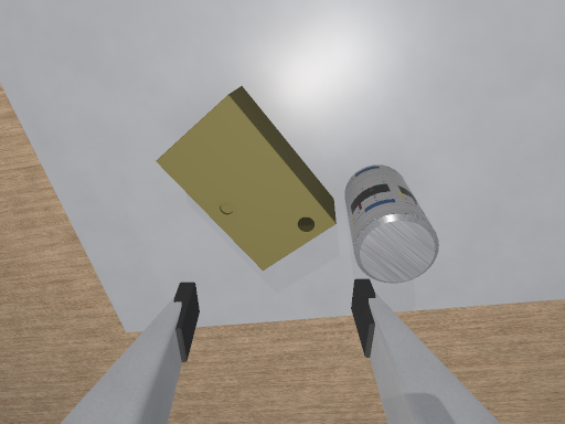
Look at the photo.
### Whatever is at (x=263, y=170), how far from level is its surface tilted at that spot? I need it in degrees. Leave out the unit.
0

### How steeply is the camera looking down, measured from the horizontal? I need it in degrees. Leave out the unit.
63

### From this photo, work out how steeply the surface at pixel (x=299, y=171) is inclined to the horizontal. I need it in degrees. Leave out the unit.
89

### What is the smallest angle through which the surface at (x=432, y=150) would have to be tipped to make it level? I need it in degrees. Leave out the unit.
0

